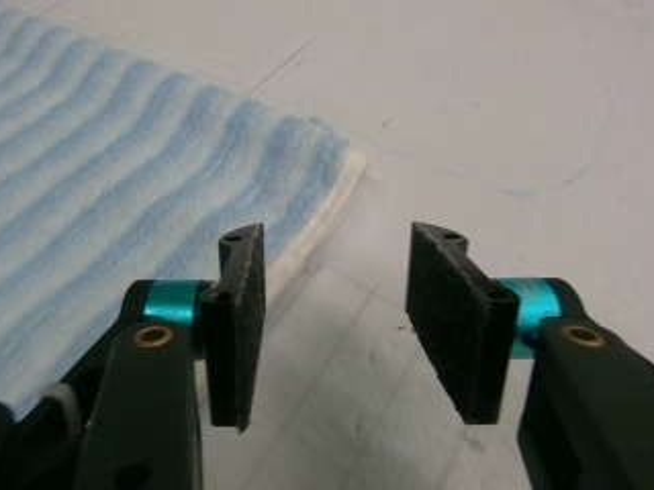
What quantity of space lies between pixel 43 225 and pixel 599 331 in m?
0.161

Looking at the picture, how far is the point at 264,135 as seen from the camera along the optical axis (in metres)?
0.177

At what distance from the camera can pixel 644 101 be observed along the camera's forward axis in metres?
0.194

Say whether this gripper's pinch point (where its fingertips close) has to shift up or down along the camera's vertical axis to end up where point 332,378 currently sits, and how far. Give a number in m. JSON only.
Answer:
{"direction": "down", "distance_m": 0.031}

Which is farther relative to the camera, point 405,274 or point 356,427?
point 405,274

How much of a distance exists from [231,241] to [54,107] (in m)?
0.149

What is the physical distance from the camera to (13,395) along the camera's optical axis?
0.114m

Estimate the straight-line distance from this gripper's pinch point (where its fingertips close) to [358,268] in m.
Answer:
0.033

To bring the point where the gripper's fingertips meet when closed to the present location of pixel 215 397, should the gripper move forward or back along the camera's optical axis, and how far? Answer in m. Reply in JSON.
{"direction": "back", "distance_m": 0.041}

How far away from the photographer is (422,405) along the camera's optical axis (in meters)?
0.120

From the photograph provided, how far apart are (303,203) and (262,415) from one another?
0.074 metres

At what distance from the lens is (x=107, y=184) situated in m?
0.159

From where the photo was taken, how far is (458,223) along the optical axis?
0.510ft

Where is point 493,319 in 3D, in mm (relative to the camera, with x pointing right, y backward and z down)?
(26, -71, 12)

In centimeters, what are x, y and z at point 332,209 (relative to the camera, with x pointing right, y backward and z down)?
(0.2, -15.7, -1.3)

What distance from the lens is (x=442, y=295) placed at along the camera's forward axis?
86 millimetres

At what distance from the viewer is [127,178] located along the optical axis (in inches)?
6.34

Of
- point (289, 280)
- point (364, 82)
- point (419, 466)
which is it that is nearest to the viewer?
point (419, 466)

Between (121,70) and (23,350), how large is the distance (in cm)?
13.9

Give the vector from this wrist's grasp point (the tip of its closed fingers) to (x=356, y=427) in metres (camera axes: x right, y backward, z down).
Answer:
(0.008, -0.003, 0.041)

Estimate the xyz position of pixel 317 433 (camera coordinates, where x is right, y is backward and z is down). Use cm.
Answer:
(-0.3, -11.5, 4.9)

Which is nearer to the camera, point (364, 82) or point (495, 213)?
point (495, 213)

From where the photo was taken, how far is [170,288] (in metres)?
0.079

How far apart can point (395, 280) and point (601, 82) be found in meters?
0.141

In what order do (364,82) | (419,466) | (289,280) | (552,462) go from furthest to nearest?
(364,82) → (289,280) → (419,466) → (552,462)

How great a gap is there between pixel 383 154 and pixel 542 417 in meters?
0.121
